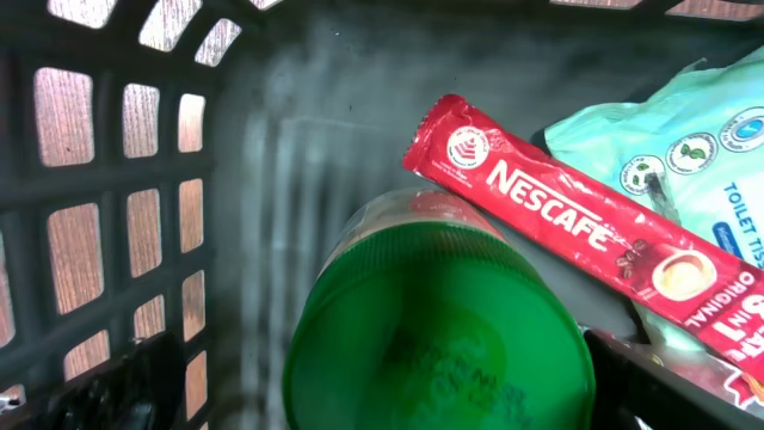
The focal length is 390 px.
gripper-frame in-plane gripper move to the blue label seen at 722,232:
right by 11.5 cm, up by 1.0 cm
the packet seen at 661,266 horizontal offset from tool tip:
right by 9.6 cm
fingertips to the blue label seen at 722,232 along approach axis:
4.3 cm
